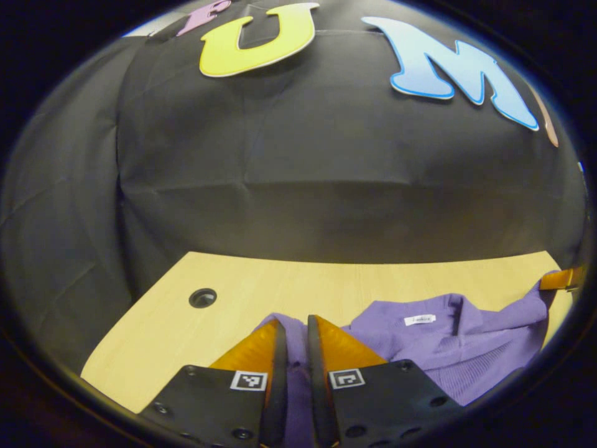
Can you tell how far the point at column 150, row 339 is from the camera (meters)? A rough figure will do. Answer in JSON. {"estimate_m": 0.21}
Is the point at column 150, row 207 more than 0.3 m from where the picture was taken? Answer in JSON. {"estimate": true}
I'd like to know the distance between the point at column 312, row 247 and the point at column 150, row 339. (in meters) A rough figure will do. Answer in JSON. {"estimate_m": 0.39}
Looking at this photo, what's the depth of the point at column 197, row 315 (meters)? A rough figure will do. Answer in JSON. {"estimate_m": 0.28}
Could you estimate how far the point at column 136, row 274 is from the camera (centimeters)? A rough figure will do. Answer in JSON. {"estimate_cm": 70}
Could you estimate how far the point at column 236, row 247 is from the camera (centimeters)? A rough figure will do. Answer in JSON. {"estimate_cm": 50}
